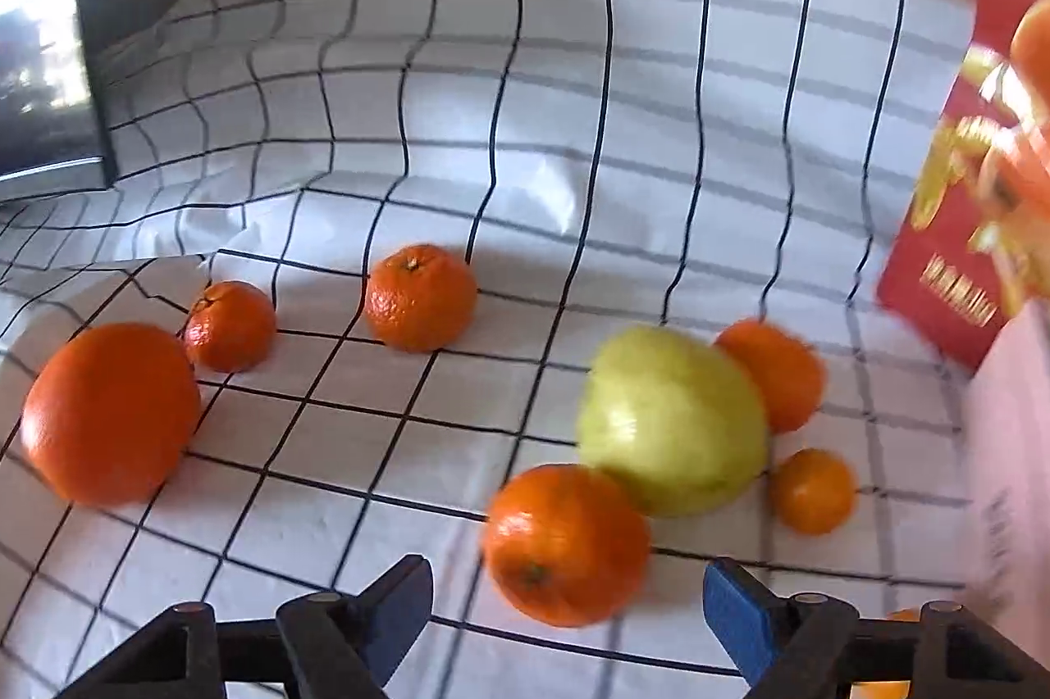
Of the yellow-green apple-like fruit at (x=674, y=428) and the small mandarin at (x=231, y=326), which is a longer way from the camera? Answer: the small mandarin
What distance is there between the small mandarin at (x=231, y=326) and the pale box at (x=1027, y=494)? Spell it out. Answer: thirty-two centimetres
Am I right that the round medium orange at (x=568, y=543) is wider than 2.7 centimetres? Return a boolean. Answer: true
